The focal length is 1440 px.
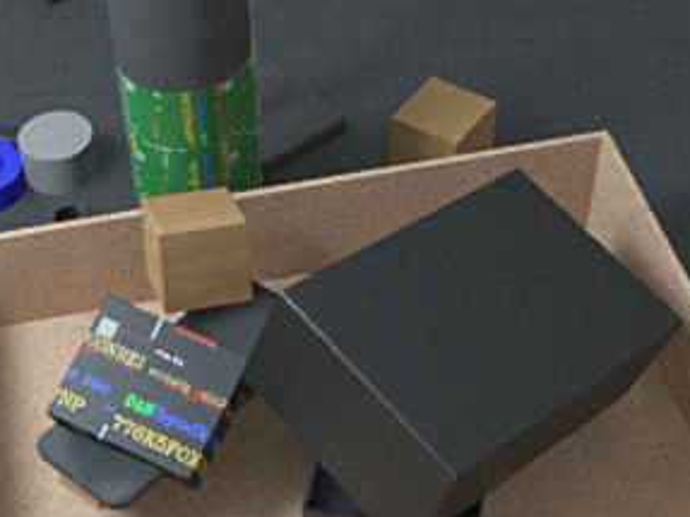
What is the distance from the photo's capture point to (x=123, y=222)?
2.683ft

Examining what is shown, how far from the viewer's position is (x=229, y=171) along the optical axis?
2.704ft

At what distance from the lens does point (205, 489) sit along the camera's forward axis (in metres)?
0.768

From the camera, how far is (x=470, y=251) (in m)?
0.734

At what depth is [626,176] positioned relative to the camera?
833 mm

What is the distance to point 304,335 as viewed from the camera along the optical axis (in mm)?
672

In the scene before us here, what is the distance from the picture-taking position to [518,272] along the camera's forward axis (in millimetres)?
734

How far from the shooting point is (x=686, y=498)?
30.09 inches

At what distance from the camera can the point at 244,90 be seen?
799 mm
